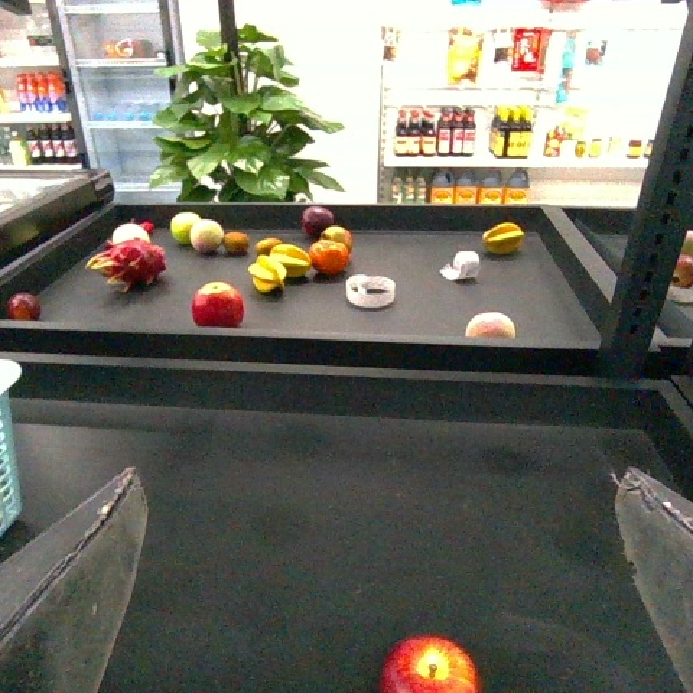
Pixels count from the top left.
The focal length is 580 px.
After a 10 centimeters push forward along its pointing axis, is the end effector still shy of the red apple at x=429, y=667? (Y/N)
Y.
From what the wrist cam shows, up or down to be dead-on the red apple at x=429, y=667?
Down.
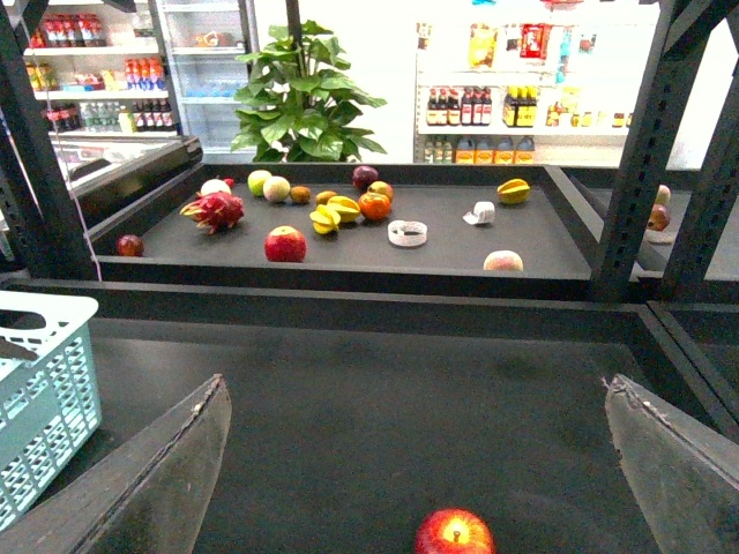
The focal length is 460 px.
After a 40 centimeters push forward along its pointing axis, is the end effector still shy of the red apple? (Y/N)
N.
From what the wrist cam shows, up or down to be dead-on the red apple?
Down.
